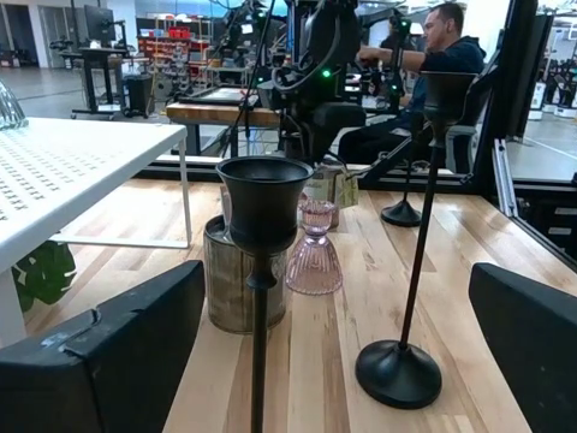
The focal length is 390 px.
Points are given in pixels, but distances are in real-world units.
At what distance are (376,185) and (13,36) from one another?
14.753ft

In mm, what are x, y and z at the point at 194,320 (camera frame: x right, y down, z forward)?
(-23, 26, 98)

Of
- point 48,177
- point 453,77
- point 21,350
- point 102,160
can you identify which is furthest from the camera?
point 102,160

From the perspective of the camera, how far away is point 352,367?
322 mm

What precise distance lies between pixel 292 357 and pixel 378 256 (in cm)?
21.3

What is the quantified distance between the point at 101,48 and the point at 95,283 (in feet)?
11.950

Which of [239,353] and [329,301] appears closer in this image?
[239,353]

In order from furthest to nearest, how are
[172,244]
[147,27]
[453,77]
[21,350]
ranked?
[147,27]
[172,244]
[453,77]
[21,350]

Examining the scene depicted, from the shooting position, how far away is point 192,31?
131.51 inches

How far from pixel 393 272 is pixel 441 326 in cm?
10.3

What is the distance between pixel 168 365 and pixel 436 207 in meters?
0.645

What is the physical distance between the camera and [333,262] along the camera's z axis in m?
0.438

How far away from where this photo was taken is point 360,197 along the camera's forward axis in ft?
2.290

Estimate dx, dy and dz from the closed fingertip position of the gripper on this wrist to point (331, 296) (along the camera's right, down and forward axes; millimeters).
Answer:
(31, 66, 307)

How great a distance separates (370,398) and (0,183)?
29.6 cm

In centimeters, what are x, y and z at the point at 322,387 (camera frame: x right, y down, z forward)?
(2.7, 13.4, 30.1)

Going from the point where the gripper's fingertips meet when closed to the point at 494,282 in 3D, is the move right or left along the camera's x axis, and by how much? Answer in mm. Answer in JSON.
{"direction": "right", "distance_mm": 36}

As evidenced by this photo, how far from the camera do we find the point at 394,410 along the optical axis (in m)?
0.281

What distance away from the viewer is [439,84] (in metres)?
0.224

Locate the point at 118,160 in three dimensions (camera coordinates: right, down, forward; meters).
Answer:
(-0.138, -0.045, 0.322)

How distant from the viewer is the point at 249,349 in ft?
1.115

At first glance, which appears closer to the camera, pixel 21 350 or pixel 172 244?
pixel 21 350

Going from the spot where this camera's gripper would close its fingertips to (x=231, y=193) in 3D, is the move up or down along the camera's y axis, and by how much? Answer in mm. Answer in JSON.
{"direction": "up", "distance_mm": 27}

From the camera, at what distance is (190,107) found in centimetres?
120.5

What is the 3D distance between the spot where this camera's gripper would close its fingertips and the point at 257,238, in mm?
35

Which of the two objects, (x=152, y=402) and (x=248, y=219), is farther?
(x=248, y=219)

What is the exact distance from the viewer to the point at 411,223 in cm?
58.8
